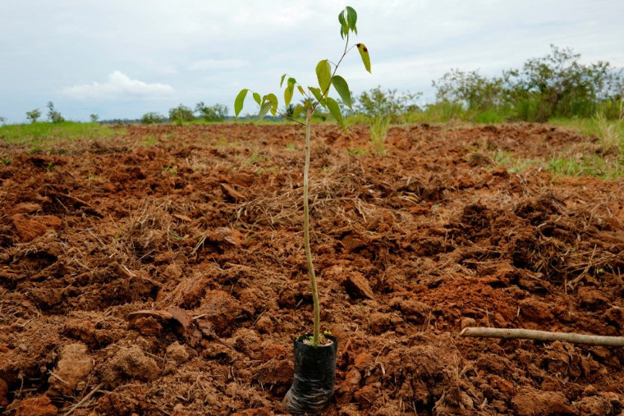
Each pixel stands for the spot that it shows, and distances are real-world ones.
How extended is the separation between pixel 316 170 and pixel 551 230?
6.81 feet

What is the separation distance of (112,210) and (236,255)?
1.14 m

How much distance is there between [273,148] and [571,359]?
14.4 ft

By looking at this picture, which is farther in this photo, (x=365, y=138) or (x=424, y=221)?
(x=365, y=138)

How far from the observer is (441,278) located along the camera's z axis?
215cm

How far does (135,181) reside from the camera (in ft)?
11.7

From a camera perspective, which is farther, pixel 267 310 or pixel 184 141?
pixel 184 141

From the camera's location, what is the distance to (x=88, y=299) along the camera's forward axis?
1950 mm

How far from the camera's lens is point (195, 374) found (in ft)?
4.85

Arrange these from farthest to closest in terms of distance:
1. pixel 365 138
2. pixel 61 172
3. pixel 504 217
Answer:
pixel 365 138 → pixel 61 172 → pixel 504 217

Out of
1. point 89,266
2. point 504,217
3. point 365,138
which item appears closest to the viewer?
point 89,266

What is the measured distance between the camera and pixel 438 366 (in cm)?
143

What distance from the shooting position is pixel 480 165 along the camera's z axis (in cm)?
447

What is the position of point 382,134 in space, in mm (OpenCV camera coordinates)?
(765, -806, 4915)

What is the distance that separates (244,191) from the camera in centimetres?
328

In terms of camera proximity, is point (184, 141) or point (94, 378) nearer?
point (94, 378)

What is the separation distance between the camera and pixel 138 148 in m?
5.46

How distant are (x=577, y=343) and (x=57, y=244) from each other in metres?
2.36

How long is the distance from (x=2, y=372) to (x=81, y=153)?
13.9 ft

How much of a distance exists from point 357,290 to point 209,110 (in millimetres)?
13551

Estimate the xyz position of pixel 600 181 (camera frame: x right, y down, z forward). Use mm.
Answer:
(2423, -221, 3771)

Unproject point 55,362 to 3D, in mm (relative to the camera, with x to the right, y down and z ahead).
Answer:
(-837, 503, 1490)

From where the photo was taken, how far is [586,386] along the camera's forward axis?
1.54 m
